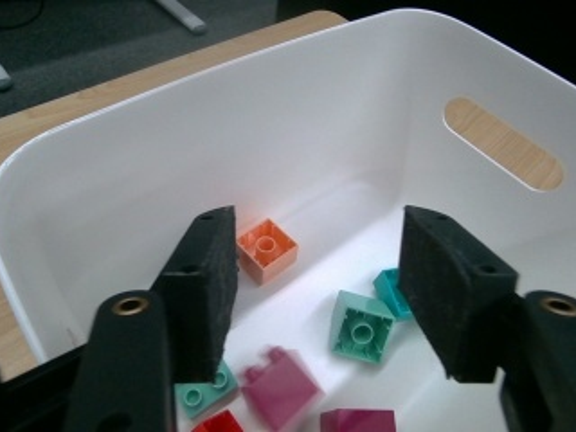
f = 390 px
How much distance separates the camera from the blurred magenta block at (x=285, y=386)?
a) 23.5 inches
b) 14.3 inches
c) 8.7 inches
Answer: c)
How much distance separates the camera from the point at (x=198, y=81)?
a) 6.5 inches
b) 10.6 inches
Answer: a)
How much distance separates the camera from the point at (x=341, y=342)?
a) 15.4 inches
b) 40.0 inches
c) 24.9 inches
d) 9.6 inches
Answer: d)
